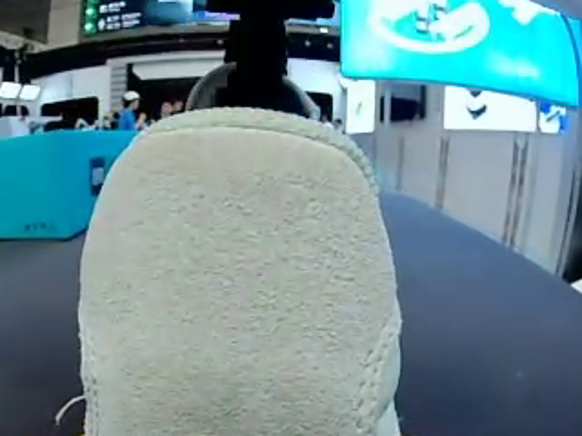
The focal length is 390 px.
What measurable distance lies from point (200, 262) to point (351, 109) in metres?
6.09

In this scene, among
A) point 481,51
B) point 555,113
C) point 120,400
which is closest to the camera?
point 120,400

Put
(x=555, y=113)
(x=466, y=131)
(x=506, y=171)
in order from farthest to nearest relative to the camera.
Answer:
(x=466, y=131) → (x=506, y=171) → (x=555, y=113)

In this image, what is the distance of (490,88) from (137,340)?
61.87 inches

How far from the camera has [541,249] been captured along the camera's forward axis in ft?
9.76

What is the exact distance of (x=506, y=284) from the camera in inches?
15.07

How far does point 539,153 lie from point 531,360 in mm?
3632

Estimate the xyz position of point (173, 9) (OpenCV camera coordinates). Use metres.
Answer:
(-1.620, -3.227, 5.027)

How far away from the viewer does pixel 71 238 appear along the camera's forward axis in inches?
17.09

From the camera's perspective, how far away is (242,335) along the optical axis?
0.06 metres

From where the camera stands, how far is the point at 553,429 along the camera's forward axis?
14.9 cm

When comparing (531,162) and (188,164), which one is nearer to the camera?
(188,164)

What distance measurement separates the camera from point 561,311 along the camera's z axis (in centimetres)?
31.6

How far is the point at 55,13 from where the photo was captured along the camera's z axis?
5.05 m

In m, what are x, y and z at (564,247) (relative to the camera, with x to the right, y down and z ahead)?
(1.388, 0.075, 1.586)

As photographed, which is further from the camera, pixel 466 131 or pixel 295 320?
pixel 466 131

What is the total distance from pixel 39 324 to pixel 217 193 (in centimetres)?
23.0

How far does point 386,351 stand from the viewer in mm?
67

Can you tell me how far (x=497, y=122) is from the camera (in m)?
3.69

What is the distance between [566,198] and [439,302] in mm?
1800

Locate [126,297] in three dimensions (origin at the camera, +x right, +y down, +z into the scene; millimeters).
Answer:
(-30, 14, 64)

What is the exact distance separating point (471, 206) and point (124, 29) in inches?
221.26

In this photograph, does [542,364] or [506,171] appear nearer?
[542,364]
